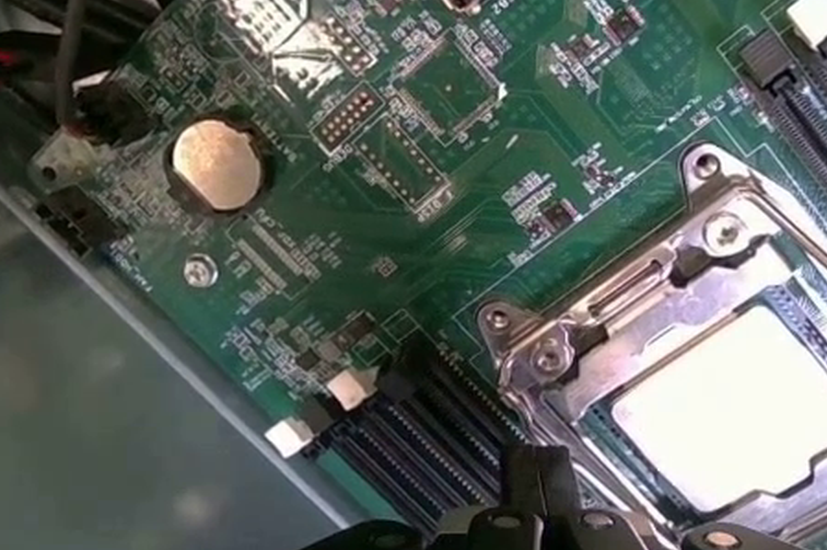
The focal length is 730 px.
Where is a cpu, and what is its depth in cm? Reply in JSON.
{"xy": [735, 405], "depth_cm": 15.7}
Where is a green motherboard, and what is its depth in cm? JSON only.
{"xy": [501, 89], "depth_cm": 14.8}
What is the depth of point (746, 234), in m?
0.15
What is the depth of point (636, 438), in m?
0.16
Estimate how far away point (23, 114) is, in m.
0.17
